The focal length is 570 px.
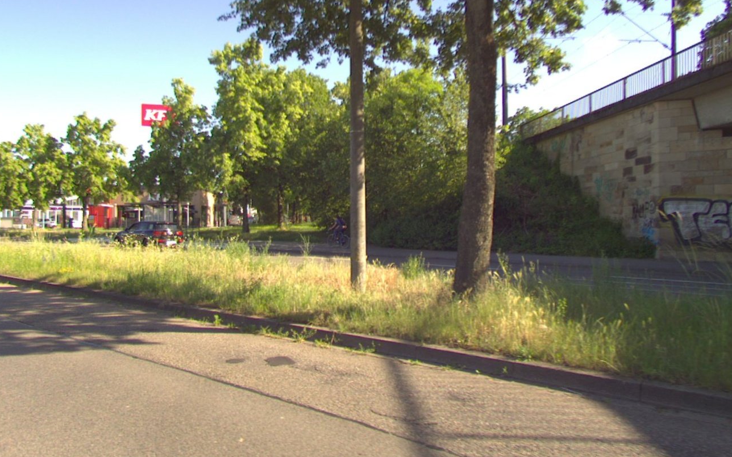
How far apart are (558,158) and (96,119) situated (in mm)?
43017

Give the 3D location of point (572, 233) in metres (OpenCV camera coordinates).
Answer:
(8.44, 0.19, 24.22)

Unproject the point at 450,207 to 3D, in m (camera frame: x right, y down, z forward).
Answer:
(3.91, -0.98, 26.81)

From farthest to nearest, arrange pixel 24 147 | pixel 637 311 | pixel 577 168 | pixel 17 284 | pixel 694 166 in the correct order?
pixel 24 147 → pixel 577 168 → pixel 694 166 → pixel 17 284 → pixel 637 311

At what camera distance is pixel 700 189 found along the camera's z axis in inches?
806

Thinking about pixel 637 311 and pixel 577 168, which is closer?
pixel 637 311

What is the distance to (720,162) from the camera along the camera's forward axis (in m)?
20.1

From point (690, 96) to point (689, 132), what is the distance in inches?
47.7

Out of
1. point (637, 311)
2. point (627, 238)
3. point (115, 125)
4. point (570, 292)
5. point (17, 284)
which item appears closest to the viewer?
point (637, 311)

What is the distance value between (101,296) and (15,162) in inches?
2328

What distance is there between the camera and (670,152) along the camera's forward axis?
68.9 feet

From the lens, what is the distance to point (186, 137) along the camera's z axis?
4402 centimetres

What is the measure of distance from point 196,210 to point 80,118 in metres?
23.9

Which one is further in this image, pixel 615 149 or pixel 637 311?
pixel 615 149

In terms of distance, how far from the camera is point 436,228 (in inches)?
1060

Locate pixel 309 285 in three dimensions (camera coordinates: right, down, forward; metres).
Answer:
(-0.89, 0.86, 8.78)

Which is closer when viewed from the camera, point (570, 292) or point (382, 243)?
point (570, 292)

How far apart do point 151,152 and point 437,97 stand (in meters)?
27.2

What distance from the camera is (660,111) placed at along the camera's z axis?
69.4ft

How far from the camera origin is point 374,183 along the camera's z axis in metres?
31.2

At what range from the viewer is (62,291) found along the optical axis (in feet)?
34.5

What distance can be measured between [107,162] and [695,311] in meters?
51.7

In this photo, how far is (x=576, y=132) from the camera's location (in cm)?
2747
